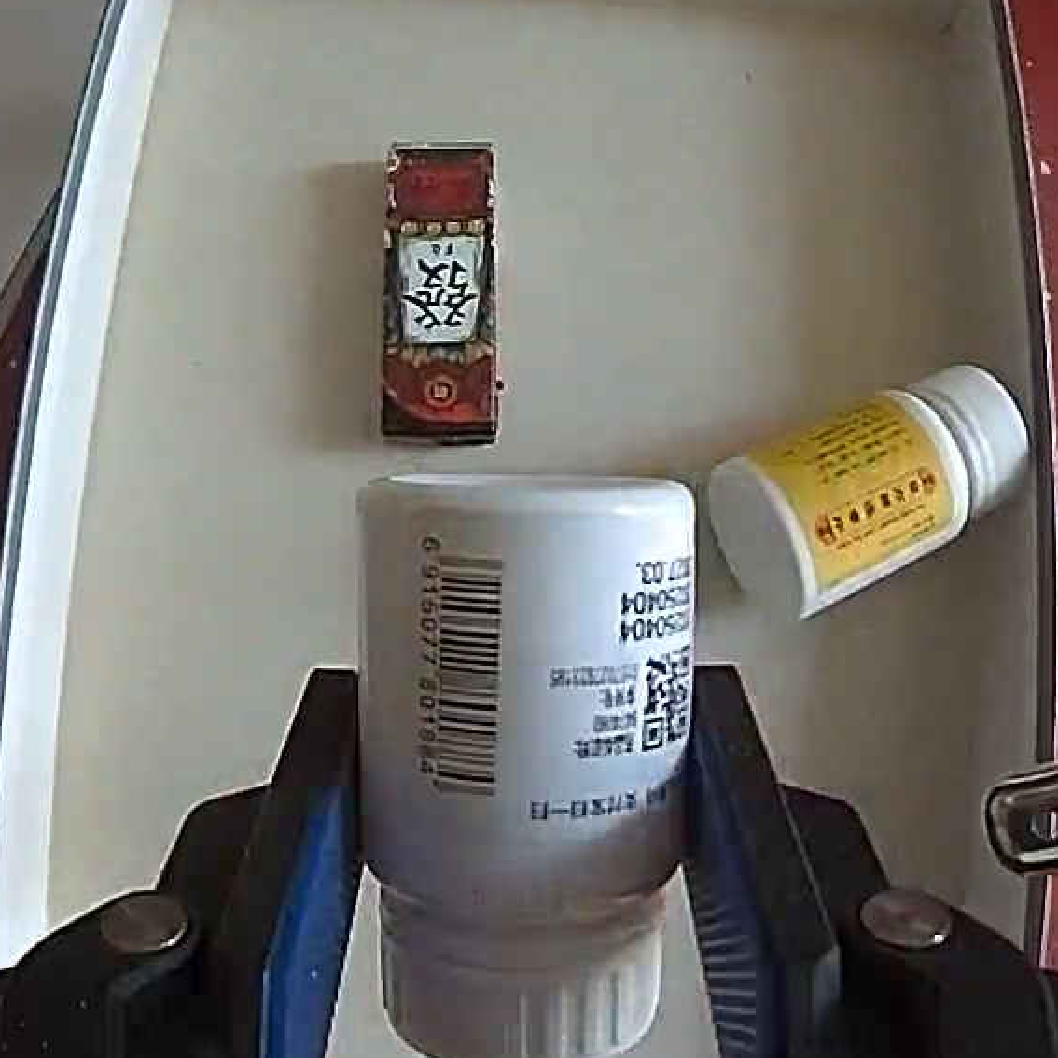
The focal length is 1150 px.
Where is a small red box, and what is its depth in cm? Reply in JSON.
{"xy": [441, 318], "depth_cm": 23.9}
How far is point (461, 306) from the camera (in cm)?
24.0
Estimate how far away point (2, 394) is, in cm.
24.2
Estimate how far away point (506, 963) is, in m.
0.098
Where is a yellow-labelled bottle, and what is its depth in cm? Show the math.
Pixel: (870, 489)
Endpoints: (838, 411), (906, 565)
Span in pixels = √((906 - 838)² + (565 - 411)²) = 168 px
Real span ≈ 3.3 cm
Distance = focal length × real span / span in pixels = 1150 × 3.3 / 168 = 22.6 cm
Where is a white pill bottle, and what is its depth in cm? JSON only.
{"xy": [527, 693], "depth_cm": 9.5}
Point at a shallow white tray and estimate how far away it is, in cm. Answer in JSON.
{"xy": [586, 19], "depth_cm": 27.2}
